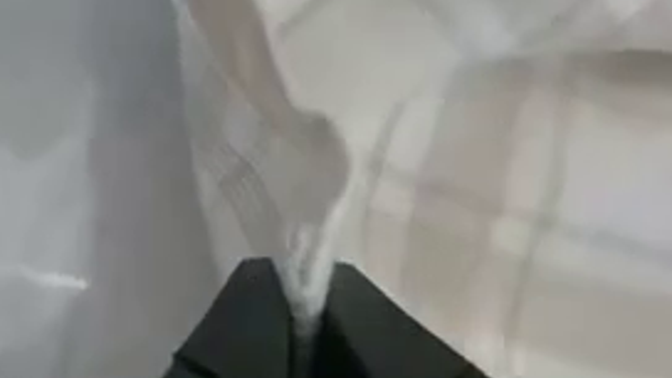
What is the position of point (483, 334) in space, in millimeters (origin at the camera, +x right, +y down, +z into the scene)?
(31, 32, 183)

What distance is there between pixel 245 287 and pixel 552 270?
0.382 ft

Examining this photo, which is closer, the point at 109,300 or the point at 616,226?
the point at 109,300

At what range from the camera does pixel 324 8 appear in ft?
0.60

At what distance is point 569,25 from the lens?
204 millimetres

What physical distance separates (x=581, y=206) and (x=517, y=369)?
4.3cm

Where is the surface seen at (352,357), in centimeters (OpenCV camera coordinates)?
(0.1, 1.6, 7.9)

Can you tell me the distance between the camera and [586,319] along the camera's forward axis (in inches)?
7.61

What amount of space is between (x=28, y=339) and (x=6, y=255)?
0.02 m

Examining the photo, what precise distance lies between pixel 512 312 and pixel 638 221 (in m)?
0.04

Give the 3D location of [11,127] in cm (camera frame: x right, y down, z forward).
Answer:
(-6.9, -1.3, 16.2)

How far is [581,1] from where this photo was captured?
0.20 meters

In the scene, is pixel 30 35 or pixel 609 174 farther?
pixel 609 174

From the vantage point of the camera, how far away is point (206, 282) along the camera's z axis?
0.18 m

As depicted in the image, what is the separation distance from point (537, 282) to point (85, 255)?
102mm

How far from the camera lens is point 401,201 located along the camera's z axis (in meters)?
0.18

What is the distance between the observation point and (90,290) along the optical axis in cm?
16.3

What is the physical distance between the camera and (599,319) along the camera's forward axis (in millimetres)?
194

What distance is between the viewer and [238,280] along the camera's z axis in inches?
3.80

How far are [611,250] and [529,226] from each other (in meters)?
0.02
